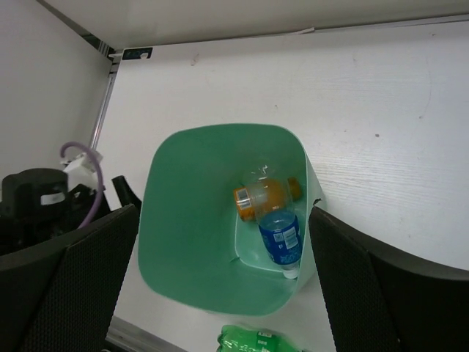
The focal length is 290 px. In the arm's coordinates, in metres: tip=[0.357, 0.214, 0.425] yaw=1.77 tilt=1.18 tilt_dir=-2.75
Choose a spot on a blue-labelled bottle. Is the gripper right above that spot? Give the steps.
Blue-labelled bottle: at (275, 216)
Where the gripper would land: (327, 242)
Offset right in the image: about -0.065 m
Offset up in the image: about 0.039 m
Image right, in the arm's axes = (cos(yaw), sin(yaw)) = (cos(1.77), sin(1.77)) = (-0.198, 0.980)
Image up, in the arm's axes = (-sin(yaw), cos(yaw)) = (-0.980, -0.198)
Move = offset right * image right + offset up * image up = -0.065 * (-0.198, 0.980) + 0.039 * (-0.980, -0.198) = (-0.025, -0.071) m
New position = tip + move = (0.357, 0.214) + (-0.025, -0.071) = (0.332, 0.143) m
Length of the move = sqrt((-0.025)^2 + (-0.071)^2) = 0.075 m
Lined up (within 0.02 m)? 0.075 >= 0.02, so no
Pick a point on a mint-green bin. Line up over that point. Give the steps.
Mint-green bin: at (204, 259)
Where the gripper would land: (327, 242)
Offset right in the image: about -0.175 m
Offset up in the image: about -0.030 m
Image right, in the arm's axes = (cos(yaw), sin(yaw)) = (cos(1.77), sin(1.77)) = (-0.198, 0.980)
Image up, in the arm's axes = (-sin(yaw), cos(yaw)) = (-0.980, -0.198)
Move = offset right * image right + offset up * image up = -0.175 * (-0.198, 0.980) + (-0.030) * (-0.980, -0.198) = (0.064, -0.166) m
New position = tip + move = (0.357, 0.214) + (0.064, -0.166) = (0.421, 0.048) m
Length of the move = sqrt(0.064^2 + (-0.166)^2) = 0.178 m
Lined up already (within 0.02 m)? 0.178 >= 0.02, so no
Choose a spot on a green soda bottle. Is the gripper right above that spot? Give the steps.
Green soda bottle: at (235, 339)
Where the gripper would land: (327, 242)
Offset right in the image: about -0.154 m
Offset up in the image: about -0.163 m
Image right, in the arm's axes = (cos(yaw), sin(yaw)) = (cos(1.77), sin(1.77)) = (-0.198, 0.980)
Image up, in the arm's axes = (-sin(yaw), cos(yaw)) = (-0.980, -0.198)
Move = offset right * image right + offset up * image up = -0.154 * (-0.198, 0.980) + (-0.163) * (-0.980, -0.198) = (0.190, -0.119) m
New position = tip + move = (0.357, 0.214) + (0.190, -0.119) = (0.547, 0.095) m
Length of the move = sqrt(0.190^2 + (-0.119)^2) = 0.224 m
Lined up (within 0.02 m)? 0.224 >= 0.02, so no
